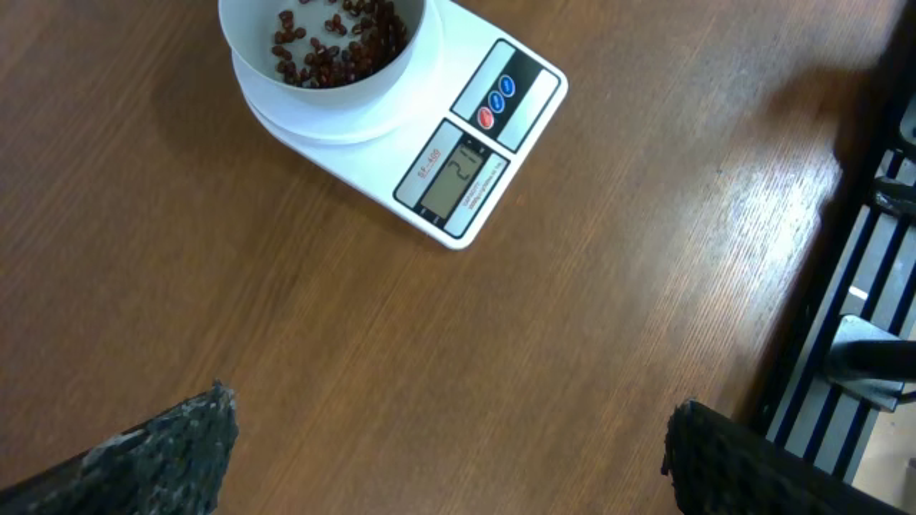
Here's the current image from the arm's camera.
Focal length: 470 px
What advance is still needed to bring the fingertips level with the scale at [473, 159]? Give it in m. Roughly 0.250 m.
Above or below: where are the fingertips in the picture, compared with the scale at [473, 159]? Below.
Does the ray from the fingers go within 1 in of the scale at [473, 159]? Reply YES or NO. YES.
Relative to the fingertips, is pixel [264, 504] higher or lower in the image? Lower.
